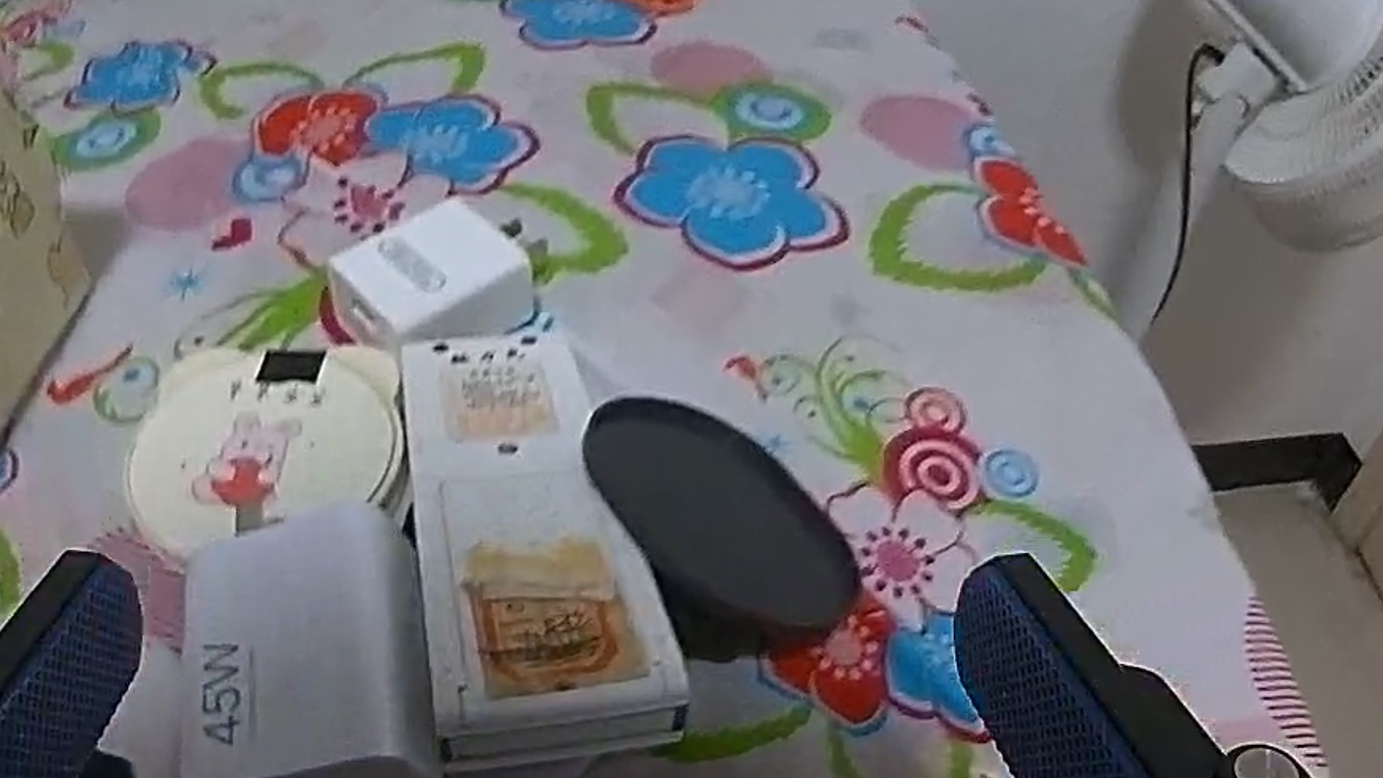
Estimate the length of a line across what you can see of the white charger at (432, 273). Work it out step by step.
True span ≈ 5.5 cm
Opposite edges: (332, 292), (527, 256)
Span in the image = √((527 − 332)² + (292 − 256)²) = 198 px
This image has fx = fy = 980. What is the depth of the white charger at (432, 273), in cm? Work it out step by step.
Distance from the camera = focal length × true span ÷ span in the image = 980 × 5.5 ÷ 198 = 27.2 cm
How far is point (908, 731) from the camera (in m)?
0.18
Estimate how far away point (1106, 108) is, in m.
0.74
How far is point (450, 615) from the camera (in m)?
0.17
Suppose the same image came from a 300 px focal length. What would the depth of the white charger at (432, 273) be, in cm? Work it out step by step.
Distance from the camera = focal length × true span ÷ span in the image = 300 × 5.5 ÷ 198 = 8.3 cm
